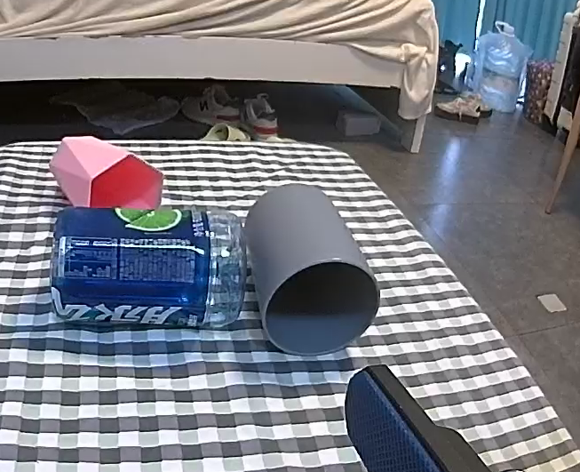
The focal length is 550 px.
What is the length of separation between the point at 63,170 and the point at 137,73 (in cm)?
128.9

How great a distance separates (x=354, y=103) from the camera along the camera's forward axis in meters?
2.320

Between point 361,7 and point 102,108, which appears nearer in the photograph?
point 361,7

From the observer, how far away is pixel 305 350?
0.324 meters

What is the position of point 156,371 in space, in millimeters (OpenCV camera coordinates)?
(-73, 77, 296)

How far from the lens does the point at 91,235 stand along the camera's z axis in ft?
0.940

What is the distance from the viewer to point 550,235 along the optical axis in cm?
171.8

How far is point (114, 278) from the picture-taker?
0.287 meters

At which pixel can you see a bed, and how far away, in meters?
(141, 4), 1.501 meters

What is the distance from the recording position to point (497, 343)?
370mm

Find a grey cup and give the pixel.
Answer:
(310, 276)

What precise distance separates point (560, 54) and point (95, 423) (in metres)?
2.977

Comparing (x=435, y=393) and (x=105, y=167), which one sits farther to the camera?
(x=105, y=167)

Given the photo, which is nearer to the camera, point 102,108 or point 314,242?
point 314,242

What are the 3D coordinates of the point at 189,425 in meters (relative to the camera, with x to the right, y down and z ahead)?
(-0.048, 0.098, 0.269)

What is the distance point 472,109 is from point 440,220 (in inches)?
45.83

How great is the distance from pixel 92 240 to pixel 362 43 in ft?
5.464

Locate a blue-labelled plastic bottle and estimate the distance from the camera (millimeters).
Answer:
(146,267), 291 millimeters

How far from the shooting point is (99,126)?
183.2 cm

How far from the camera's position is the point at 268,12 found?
163.5cm
